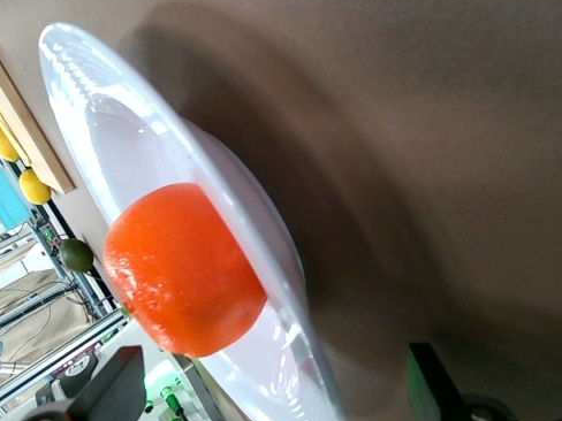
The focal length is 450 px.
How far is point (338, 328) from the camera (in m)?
0.188
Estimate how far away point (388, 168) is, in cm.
11.6
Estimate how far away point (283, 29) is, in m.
0.120
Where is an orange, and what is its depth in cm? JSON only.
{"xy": [183, 268], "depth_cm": 16.7}
